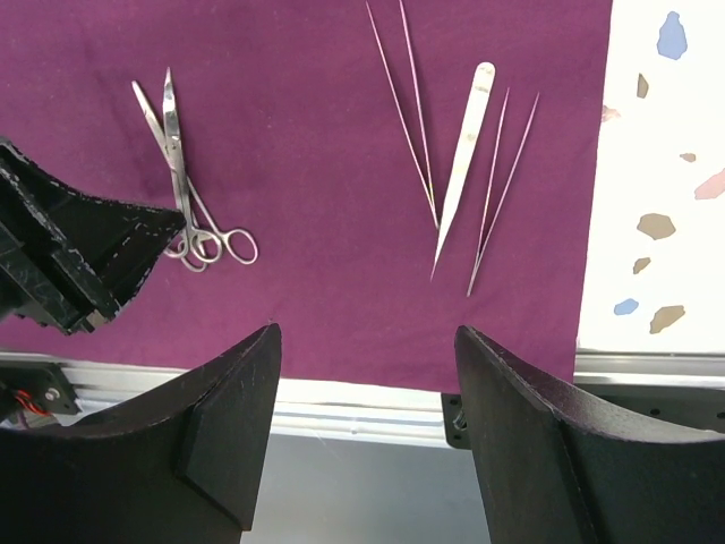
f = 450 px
Query: Would the tweezers at pixel column 462, row 164 remain out ahead of the end effector after it moves 60 mm forward? Return JSON.
Result: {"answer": true}
Query: left/right distance from the fingertips to the tweezers at pixel column 462, row 164
Use millimeters. Return JSON. Positive means right.
Result: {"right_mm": 55}
